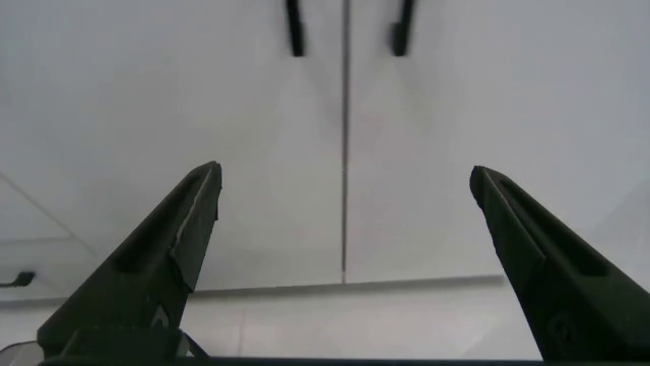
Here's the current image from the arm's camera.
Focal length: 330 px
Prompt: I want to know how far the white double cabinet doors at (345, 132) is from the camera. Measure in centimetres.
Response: Looks like 31.4 cm.

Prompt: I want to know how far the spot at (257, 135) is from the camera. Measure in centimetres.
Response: Looks like 31.2 cm.

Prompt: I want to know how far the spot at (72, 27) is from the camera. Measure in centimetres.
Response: Looks like 23.3 cm.

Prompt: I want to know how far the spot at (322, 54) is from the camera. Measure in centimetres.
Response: Looks like 25.6 cm.

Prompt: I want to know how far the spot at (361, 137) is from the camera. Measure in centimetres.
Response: Looks like 32.0 cm.

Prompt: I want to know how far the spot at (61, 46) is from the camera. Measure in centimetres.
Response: Looks like 24.2 cm.

